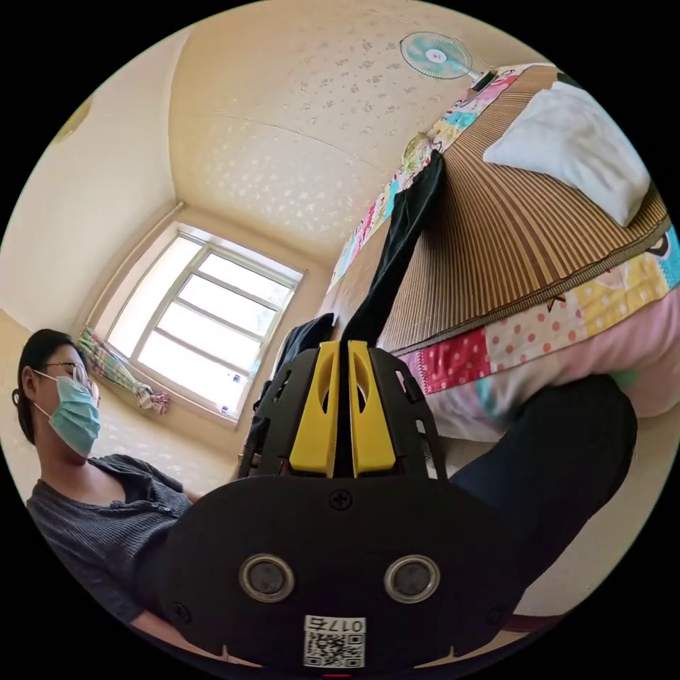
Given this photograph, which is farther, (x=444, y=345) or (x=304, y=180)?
(x=304, y=180)

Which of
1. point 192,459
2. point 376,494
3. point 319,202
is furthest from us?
point 319,202

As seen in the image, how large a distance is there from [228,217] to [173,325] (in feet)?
5.11

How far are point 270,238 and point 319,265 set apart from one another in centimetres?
74.2

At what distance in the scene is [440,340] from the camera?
0.898 feet

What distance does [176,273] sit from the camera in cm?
194.6

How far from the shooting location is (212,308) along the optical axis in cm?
204.0

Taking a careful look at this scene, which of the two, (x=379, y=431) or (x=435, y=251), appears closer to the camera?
(x=379, y=431)

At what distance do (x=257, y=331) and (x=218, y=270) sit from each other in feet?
3.42

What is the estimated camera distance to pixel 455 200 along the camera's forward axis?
36.0 centimetres

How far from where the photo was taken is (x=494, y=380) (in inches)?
7.63

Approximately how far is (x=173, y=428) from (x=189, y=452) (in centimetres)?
47.9

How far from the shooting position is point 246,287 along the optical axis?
2265 mm

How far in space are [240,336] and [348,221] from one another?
66.48 inches

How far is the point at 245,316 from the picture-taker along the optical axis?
2.16m

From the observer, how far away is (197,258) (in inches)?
81.85

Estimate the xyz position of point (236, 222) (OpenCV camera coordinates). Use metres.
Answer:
(-1.386, -1.652, 2.117)

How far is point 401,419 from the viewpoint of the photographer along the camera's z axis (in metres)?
0.07

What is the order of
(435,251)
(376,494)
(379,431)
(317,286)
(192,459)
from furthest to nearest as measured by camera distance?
1. (317,286)
2. (192,459)
3. (435,251)
4. (379,431)
5. (376,494)

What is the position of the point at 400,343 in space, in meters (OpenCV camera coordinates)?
(0.114, -0.007, 0.367)

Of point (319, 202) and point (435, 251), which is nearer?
point (435, 251)

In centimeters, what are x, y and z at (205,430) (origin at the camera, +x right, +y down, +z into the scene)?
(-131.3, 80.9, 157.1)

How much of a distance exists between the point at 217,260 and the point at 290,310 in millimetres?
1330
